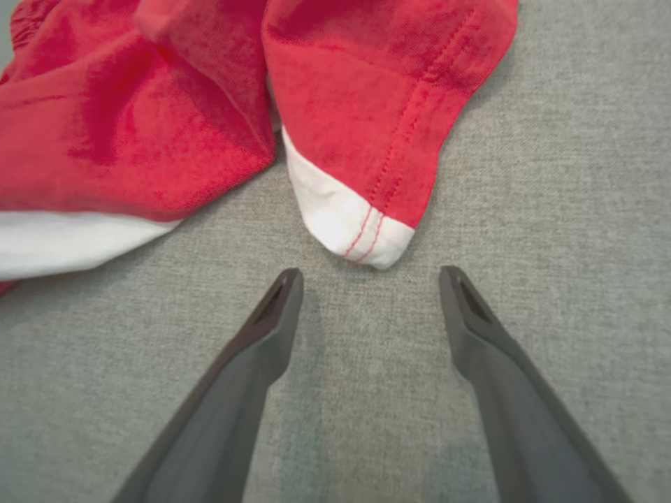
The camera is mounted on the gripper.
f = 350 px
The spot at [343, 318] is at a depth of 10.7 centimeters.
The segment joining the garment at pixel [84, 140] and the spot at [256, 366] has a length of 10.4 centimeters.
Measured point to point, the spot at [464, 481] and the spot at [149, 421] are 9.7 centimeters apart.
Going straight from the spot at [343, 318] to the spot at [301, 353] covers 1.7 centimeters.
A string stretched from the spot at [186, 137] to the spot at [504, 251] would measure 11.7 centimeters.
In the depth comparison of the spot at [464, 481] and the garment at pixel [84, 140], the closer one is the spot at [464, 481].
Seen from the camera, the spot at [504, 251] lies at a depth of 10.0 centimeters.
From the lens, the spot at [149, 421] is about 11.4 centimeters away.
